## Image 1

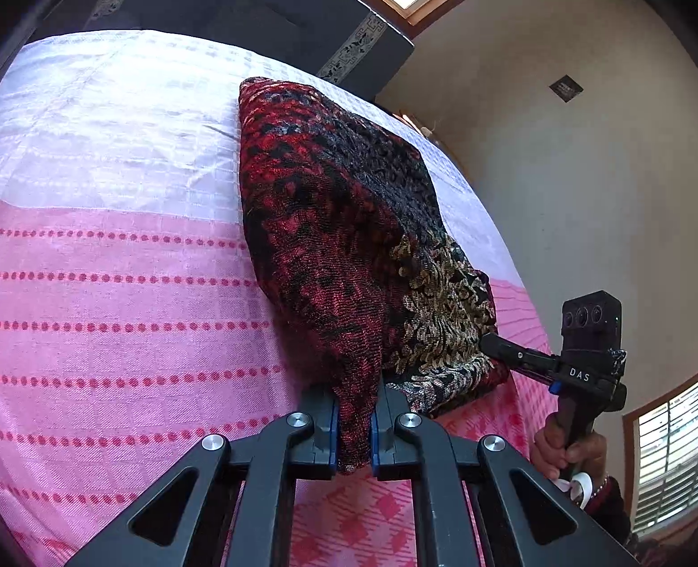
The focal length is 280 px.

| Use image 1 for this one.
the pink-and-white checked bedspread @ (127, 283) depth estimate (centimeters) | 8 |
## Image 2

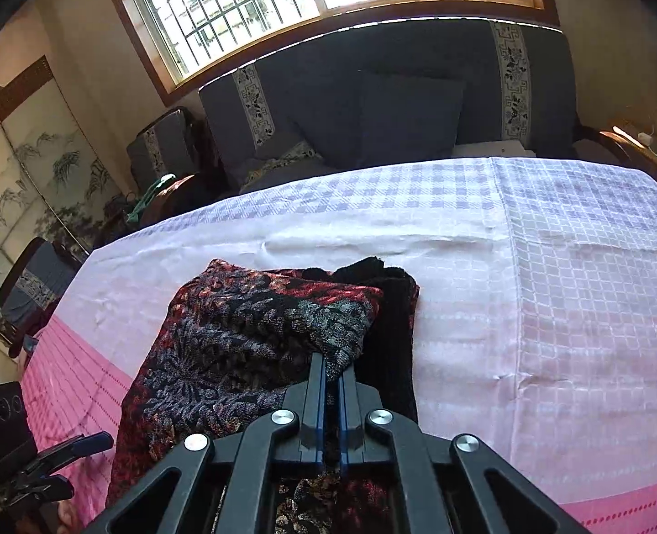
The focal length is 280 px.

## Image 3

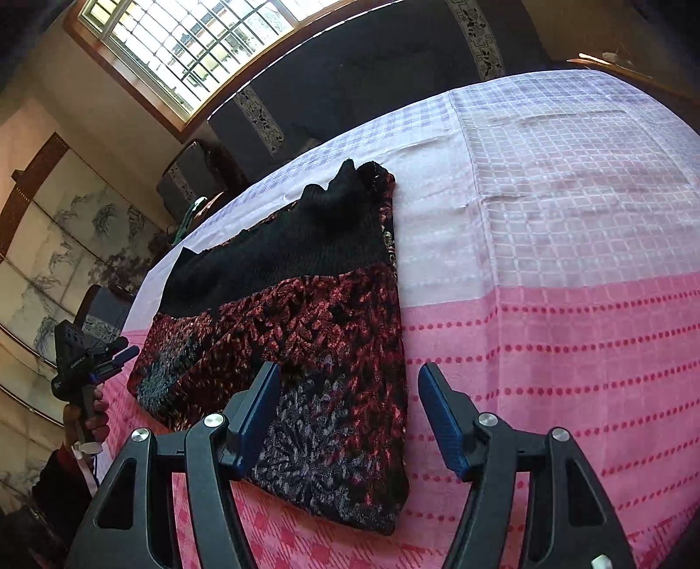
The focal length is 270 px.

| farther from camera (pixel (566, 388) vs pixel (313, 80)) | pixel (313, 80) |
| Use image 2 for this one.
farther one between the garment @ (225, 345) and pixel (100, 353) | pixel (100, 353) |
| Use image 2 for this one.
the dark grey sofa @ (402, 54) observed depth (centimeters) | 73 |
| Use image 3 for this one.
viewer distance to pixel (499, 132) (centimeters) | 19 |
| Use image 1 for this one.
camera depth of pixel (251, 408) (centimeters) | 9 |
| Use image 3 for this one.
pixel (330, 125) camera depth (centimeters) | 98 |
